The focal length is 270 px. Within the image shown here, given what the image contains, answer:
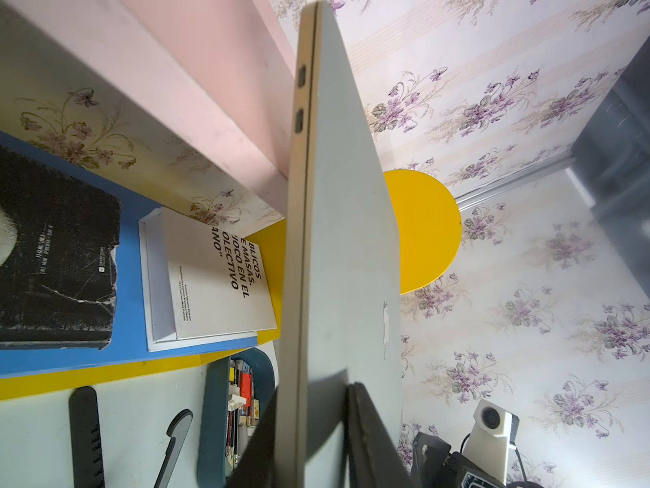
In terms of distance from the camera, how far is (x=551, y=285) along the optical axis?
728mm

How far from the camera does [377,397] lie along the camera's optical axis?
137mm

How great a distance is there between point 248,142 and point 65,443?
0.453m

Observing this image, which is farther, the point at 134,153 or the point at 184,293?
the point at 134,153

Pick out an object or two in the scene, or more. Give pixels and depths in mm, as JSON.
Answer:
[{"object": "black book", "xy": [19, 254], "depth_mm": 212}, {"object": "white book", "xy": [217, 287], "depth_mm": 380}]

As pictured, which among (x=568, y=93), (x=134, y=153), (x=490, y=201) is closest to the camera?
(x=134, y=153)

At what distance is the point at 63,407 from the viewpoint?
0.328 m

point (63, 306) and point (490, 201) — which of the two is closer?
point (63, 306)

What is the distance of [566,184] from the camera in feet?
2.515

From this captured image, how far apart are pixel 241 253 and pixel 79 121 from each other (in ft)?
0.845

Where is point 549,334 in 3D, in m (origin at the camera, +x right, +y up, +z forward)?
(0.572, -0.215, 0.707)

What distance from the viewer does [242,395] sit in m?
0.569

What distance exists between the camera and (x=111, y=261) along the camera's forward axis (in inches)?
10.76

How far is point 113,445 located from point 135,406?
0.160 ft

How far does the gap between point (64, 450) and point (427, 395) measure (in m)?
0.750

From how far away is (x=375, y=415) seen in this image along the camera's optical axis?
0.254ft

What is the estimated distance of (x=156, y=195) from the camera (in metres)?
0.443

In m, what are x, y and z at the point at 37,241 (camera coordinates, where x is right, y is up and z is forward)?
(-0.242, 0.002, 0.225)
